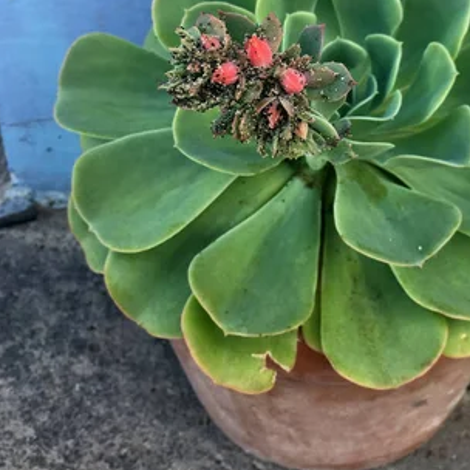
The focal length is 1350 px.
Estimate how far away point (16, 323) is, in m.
1.06
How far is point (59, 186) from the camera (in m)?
1.17
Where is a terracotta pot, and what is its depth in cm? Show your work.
Pixel: (334, 413)
Endpoints: (211, 416), (458, 401)
Apparent span = √((458 - 211)² + (416 - 401)²) = 247 px
Real span ≈ 16.7 cm
Depth = focal length × real span / apparent span = 1350 × 16.7 / 247 = 91.3 cm
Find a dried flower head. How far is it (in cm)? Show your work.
Pixel: (257, 84)
Endpoints: (180, 45), (339, 135)
Apparent span = √((339 - 180)² + (135 - 45)²) = 183 px
Real span ≈ 9.0 cm
Depth = focal length × real span / apparent span = 1350 × 9.0 / 183 = 66.4 cm
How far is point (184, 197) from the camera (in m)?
0.84
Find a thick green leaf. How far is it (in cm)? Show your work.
Pixel: (173, 257)
Endpoints: (124, 313), (285, 164)
Apparent span = √((285 - 124)² + (313 - 164)²) = 219 px
Real span ≈ 13.5 cm
Depth = focal length × real span / apparent span = 1350 × 13.5 / 219 = 83.2 cm
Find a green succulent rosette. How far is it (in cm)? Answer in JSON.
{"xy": [334, 147], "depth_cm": 79.4}
